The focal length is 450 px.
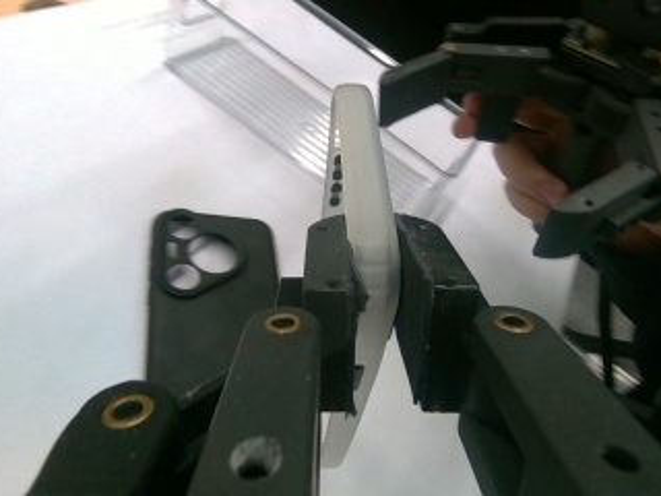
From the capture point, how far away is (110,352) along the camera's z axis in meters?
0.227

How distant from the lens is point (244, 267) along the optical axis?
27.6 cm

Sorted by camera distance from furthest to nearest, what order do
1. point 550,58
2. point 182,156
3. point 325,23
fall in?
point 325,23
point 182,156
point 550,58

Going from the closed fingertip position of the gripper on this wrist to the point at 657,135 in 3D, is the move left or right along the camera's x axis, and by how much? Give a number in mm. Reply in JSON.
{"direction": "right", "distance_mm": 113}

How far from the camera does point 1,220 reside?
0.804ft

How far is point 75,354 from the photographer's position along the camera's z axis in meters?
0.220

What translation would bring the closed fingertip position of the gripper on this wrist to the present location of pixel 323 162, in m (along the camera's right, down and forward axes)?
(-0.014, -0.074, 0.266)

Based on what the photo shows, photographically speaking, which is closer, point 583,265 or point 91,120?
point 91,120

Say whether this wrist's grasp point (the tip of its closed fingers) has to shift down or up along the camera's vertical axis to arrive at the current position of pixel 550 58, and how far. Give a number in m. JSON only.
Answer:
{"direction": "up", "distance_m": 0.088}

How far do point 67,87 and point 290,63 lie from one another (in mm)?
210

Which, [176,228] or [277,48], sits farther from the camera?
[277,48]

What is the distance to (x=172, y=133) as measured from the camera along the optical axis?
1.094 ft

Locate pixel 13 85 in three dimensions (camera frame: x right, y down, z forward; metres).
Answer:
(-0.218, -0.112, 0.303)

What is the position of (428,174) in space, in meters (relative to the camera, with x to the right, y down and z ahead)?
(0.093, -0.069, 0.426)

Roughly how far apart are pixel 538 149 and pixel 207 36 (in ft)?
1.066

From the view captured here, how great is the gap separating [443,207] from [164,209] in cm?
24.0

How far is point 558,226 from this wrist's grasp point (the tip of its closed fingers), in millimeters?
75

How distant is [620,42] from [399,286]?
17.9cm

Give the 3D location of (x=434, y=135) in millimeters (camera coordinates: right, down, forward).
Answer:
(109, -118, 470)

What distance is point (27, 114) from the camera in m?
0.293

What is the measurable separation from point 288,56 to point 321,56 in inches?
1.66

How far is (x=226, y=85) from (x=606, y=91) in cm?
29.7

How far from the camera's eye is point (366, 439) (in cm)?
25.3

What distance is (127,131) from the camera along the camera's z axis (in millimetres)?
317

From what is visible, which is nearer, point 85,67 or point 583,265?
point 85,67

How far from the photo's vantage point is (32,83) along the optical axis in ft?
1.017

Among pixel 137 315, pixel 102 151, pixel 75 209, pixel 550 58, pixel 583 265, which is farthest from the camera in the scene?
pixel 583 265
